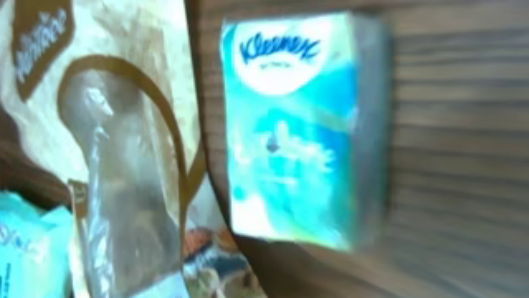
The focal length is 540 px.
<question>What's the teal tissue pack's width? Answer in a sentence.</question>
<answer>The estimated width of the teal tissue pack is 5.4 centimeters.</answer>
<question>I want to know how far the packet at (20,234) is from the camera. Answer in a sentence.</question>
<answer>Along the camera's viewing axis, the packet at (20,234) is 29.9 centimeters out.</answer>
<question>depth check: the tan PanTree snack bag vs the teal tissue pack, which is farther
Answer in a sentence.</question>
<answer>As for the tan PanTree snack bag and the teal tissue pack, the farther away is the tan PanTree snack bag.</answer>
